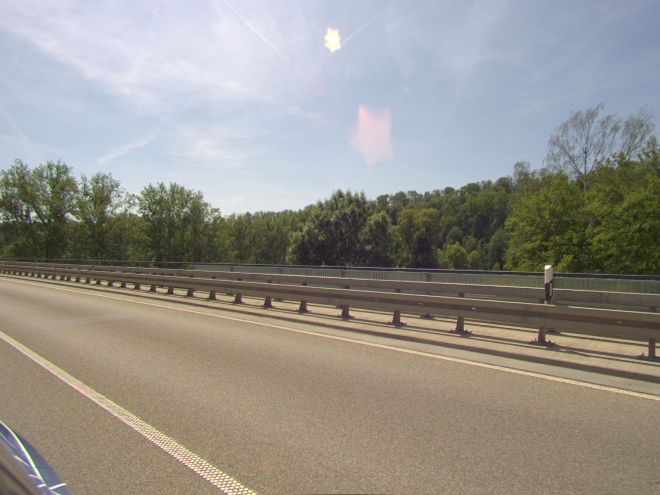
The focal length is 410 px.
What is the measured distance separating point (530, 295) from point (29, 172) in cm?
8149

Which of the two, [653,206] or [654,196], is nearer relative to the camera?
[653,206]

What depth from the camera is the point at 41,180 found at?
7157cm

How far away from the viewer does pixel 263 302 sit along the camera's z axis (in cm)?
1054

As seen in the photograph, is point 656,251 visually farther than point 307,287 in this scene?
Yes

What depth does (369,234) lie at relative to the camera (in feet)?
112

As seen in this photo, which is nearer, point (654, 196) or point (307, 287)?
point (307, 287)

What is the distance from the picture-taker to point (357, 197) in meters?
36.8

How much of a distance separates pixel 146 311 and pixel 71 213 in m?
67.0

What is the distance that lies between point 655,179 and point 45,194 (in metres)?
86.2

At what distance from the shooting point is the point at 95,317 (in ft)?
32.5

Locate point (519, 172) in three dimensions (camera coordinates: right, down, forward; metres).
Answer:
(16.83, -6.49, 35.72)

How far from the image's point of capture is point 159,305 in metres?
11.9

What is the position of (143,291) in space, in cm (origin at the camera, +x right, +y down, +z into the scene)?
(-689, 158, 1563)

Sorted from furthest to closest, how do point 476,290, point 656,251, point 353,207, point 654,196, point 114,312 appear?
point 353,207 → point 654,196 → point 656,251 → point 114,312 → point 476,290

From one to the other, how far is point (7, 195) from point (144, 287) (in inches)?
2621

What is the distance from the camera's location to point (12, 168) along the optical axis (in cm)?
6808

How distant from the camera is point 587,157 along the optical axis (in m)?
32.6

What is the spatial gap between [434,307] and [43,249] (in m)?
78.7

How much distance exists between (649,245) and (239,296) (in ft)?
60.2

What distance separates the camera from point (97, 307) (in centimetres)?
1171

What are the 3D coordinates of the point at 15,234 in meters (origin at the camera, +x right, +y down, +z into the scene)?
(-50.71, -1.99, 69.26)

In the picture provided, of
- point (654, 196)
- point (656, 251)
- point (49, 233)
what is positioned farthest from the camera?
point (49, 233)
